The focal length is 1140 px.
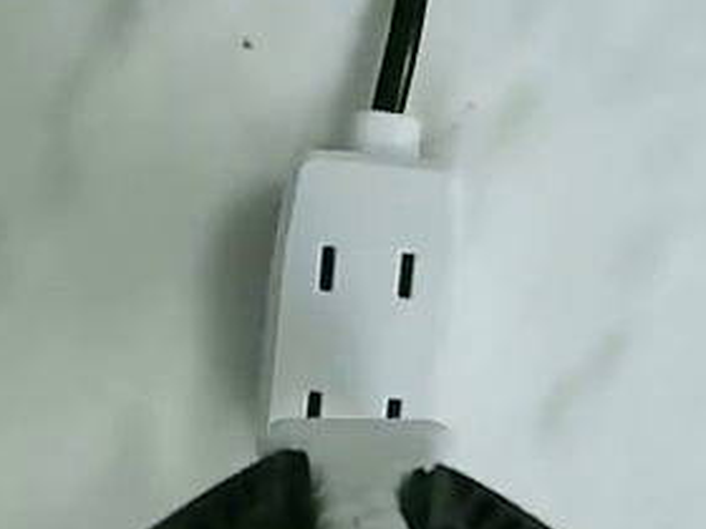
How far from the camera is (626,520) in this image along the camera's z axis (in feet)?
0.62

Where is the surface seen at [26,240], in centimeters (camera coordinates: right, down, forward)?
(-5.5, -0.4, 19.6)

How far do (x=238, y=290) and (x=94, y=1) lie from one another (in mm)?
54

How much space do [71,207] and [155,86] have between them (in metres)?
0.03

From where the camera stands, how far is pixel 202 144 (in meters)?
0.19

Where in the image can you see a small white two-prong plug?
(359, 512)

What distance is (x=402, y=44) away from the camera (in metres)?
0.19

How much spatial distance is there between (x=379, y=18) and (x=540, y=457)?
77 mm

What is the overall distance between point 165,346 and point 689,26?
0.333ft

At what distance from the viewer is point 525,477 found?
0.623ft

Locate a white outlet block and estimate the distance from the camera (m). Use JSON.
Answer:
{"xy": [361, 298], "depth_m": 0.163}

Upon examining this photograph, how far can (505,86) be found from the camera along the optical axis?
0.19 metres

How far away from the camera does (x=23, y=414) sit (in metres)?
0.20

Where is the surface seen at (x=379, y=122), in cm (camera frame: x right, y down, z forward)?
(0.4, -2.3, 18.4)

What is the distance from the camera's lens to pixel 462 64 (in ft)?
0.62

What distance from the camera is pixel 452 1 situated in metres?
0.19
